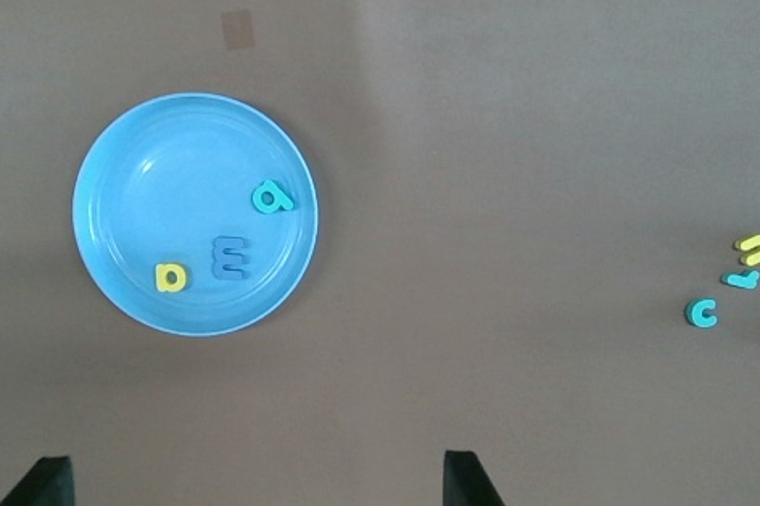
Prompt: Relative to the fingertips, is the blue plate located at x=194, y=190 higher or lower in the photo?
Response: higher

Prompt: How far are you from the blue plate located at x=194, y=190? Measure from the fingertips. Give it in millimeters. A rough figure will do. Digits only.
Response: 376

